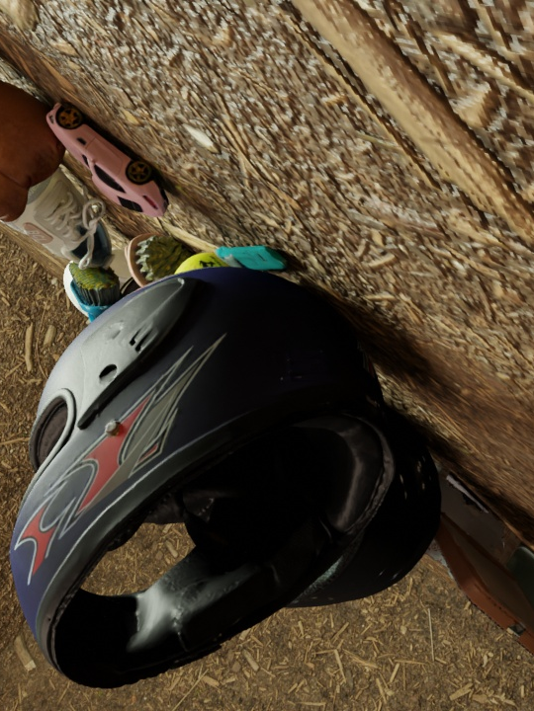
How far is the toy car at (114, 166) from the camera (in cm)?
73.0
